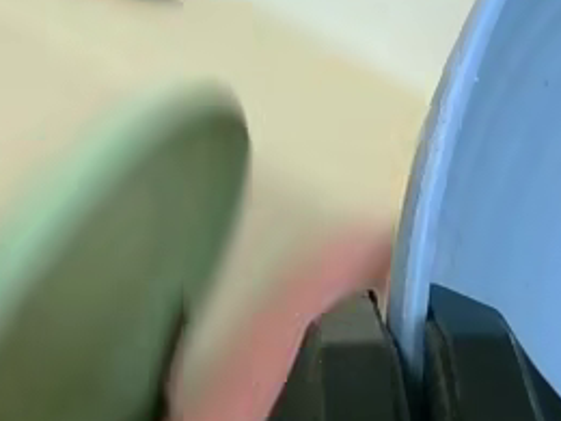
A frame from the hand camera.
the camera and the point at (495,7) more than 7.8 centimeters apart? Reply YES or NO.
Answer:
YES.
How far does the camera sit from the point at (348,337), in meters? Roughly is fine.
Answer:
0.08
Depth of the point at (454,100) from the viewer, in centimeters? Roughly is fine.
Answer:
9
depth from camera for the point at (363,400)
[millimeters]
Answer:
72
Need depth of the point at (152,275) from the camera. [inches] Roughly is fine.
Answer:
12
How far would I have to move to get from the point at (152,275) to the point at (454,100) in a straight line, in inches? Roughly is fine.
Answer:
9
